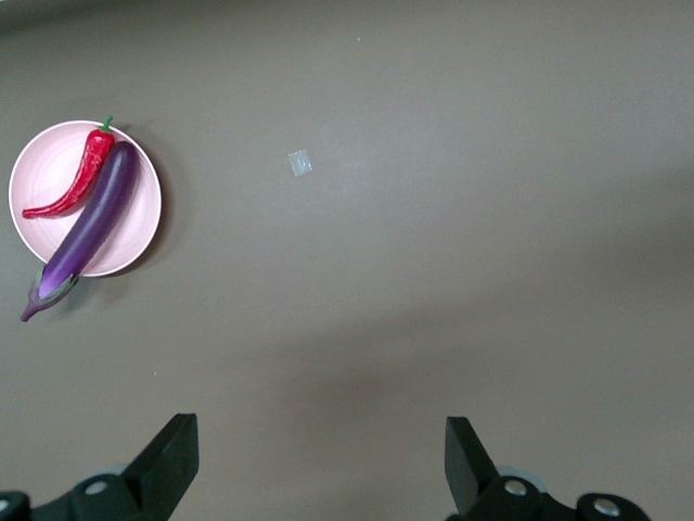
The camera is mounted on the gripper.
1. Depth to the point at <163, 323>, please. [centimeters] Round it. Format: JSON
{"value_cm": 57}
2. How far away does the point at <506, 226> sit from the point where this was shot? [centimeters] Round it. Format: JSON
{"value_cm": 54}
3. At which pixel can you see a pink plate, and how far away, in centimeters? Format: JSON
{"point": [43, 162], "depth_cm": 55}
